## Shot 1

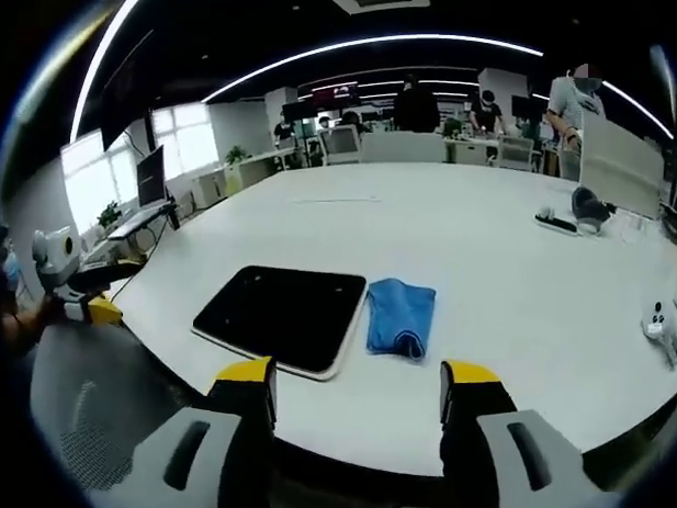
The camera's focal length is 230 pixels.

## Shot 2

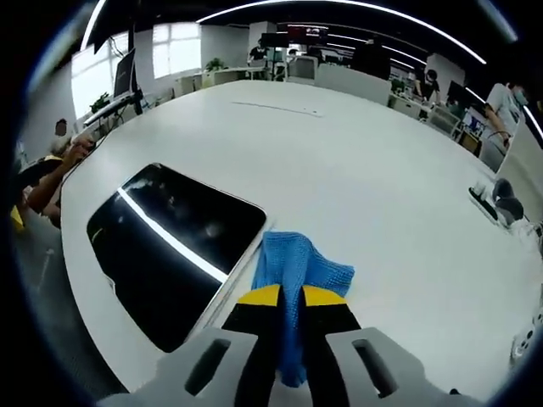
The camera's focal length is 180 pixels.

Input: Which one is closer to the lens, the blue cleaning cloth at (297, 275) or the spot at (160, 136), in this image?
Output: the blue cleaning cloth at (297, 275)
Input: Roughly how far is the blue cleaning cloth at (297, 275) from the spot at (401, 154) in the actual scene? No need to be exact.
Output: 0.35 m
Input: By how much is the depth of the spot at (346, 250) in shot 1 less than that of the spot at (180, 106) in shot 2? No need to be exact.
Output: 0.12 m
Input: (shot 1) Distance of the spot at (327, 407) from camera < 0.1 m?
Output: nope
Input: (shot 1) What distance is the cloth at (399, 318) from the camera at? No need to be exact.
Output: 0.21 m
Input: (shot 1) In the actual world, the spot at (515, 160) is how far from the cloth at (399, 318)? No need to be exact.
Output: 2.90 m
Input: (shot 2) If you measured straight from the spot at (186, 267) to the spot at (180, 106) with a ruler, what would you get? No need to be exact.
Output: 0.65 m
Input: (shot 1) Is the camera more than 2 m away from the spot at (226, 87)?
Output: yep
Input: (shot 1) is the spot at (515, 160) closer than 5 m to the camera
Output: yep
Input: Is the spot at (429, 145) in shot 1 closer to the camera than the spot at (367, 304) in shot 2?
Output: nope
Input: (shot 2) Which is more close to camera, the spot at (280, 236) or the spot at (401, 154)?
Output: the spot at (280, 236)
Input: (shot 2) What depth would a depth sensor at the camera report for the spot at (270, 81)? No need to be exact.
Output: 0.93 m
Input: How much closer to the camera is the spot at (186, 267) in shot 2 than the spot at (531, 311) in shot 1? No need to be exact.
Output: 0.08 m
